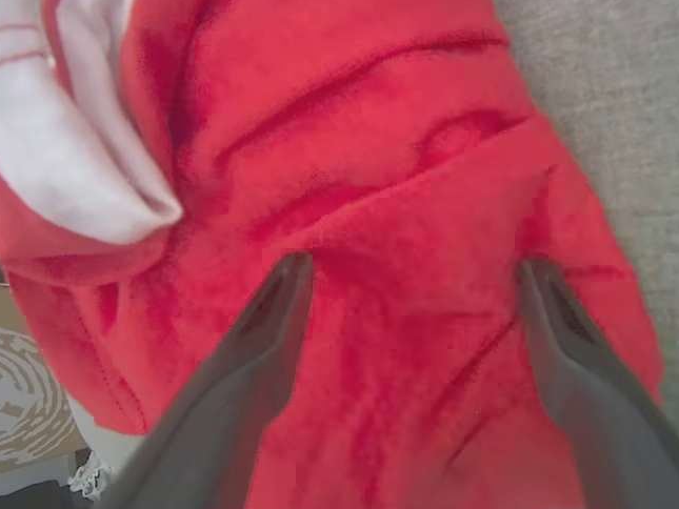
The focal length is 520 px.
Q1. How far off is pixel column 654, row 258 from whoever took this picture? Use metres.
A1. Approximately 0.092 metres.

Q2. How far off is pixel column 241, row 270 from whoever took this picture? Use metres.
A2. Approximately 0.133 metres.

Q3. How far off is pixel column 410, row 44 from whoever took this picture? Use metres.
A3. Approximately 0.096 metres.

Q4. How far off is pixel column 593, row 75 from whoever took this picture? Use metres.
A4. Approximately 0.096 metres.

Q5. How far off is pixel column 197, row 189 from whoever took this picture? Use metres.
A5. Approximately 0.135 metres.

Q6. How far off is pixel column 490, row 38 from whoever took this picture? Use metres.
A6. Approximately 0.098 metres.

